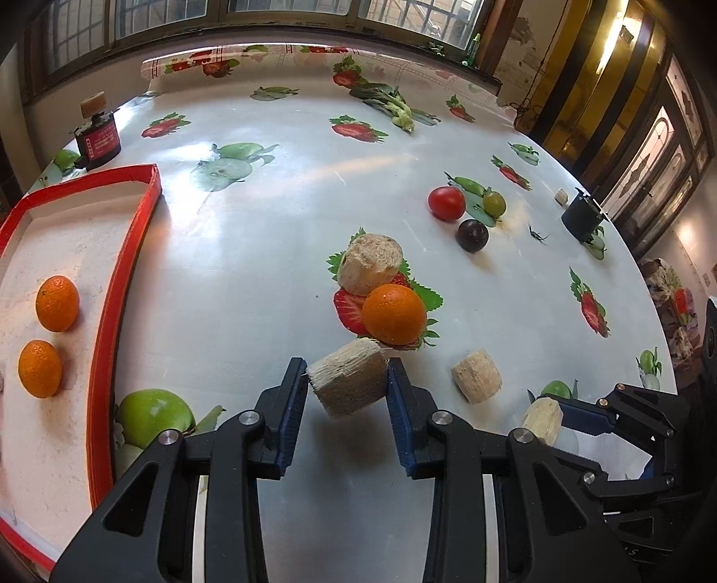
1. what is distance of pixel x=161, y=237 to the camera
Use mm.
168 mm
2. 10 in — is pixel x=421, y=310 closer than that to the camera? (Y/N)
Y
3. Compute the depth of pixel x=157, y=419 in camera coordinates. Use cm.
10.7 cm
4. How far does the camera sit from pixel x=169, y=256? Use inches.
6.3 in
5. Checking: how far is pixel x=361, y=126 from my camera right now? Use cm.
32.4 cm
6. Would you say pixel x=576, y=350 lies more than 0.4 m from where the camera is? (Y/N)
N
